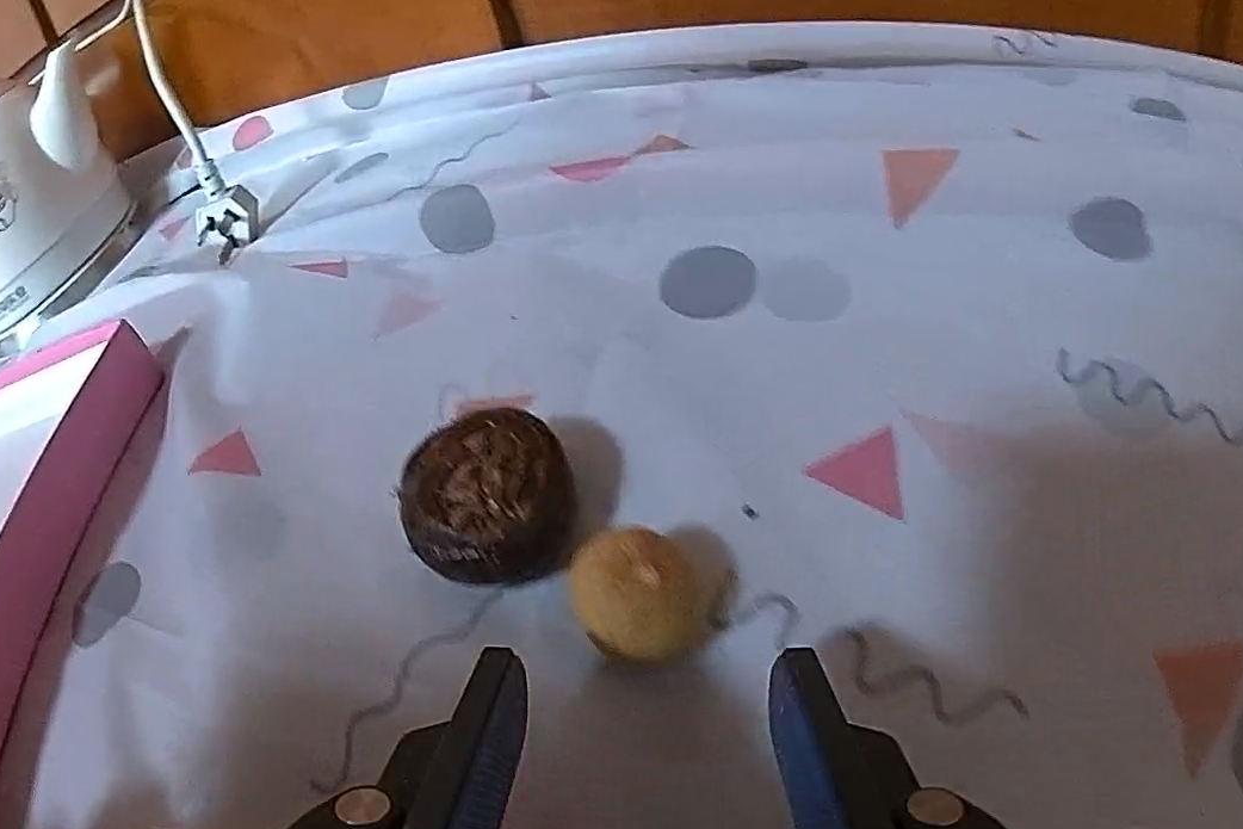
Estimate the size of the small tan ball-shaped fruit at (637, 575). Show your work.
Real span ≈ 2.5 cm
Edges: (637, 527), (637, 660)
Span in pixels = 660 - 527 = 133 px
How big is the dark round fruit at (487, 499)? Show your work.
Real span ≈ 4.0 cm
Edges: (487, 409), (487, 583)
Span in pixels = 583 - 409 = 174 px
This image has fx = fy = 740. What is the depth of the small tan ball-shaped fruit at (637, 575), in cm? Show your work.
Distance = focal length × real span / span in pixels = 740 × 2.5 / 133 = 13.9 cm
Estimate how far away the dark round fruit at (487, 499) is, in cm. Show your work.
Distance = focal length × real span / span in pixels = 740 × 4.0 / 174 = 17.0 cm
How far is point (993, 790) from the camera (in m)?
0.113
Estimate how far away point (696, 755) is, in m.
0.130
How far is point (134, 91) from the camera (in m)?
0.387
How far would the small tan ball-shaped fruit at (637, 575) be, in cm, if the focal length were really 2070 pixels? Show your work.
Distance = focal length × real span / span in pixels = 2070 × 2.5 / 133 = 38.9 cm
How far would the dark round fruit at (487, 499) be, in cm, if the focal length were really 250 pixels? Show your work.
Distance = focal length × real span / span in pixels = 250 × 4.0 / 174 = 5.7 cm
